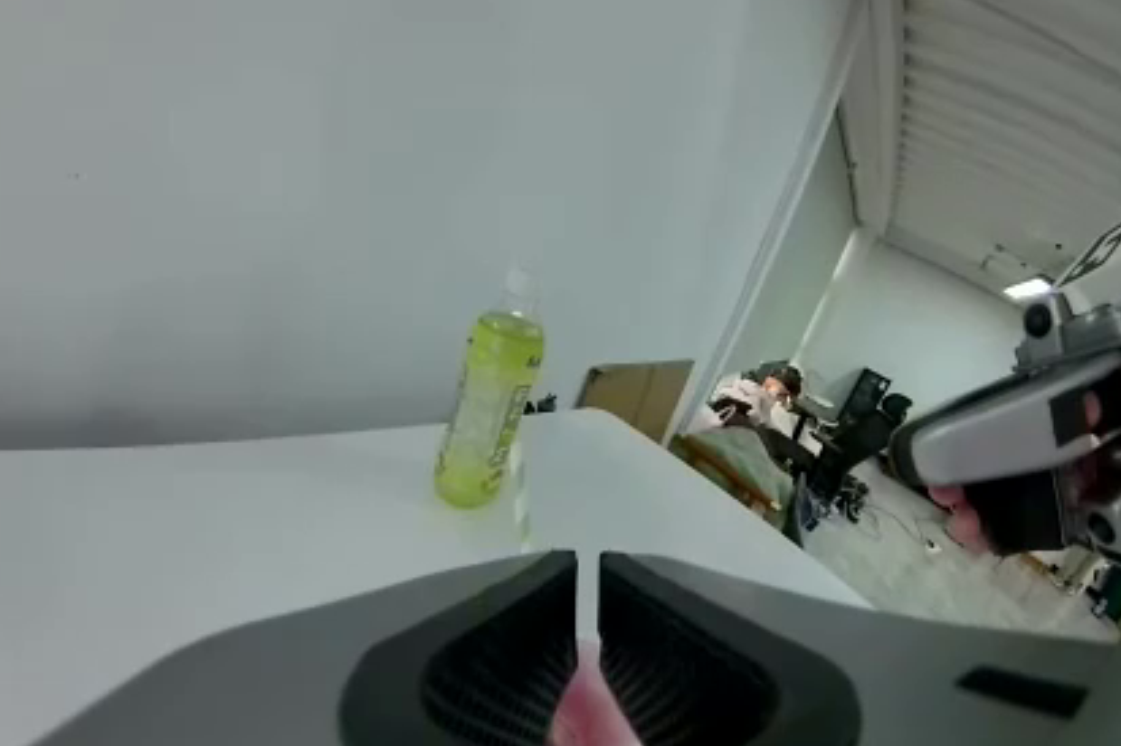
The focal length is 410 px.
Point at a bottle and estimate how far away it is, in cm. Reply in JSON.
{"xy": [506, 351], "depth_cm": 30.8}
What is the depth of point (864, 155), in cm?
256.1
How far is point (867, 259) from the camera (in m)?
4.420
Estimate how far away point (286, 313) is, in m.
0.384
